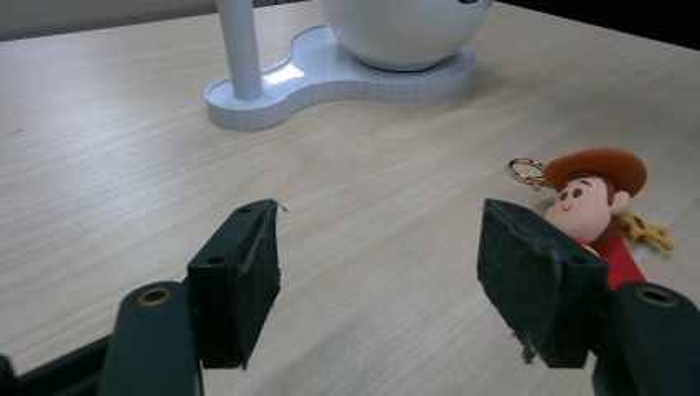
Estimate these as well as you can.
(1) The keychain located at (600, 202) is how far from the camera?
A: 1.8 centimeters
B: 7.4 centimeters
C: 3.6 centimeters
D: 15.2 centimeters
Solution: D
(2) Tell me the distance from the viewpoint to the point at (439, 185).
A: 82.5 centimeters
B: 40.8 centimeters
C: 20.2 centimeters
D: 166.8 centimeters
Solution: C
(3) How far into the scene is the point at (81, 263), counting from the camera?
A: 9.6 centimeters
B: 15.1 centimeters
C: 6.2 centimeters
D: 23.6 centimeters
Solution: B
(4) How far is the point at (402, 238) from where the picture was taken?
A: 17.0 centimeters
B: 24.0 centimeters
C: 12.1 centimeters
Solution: A
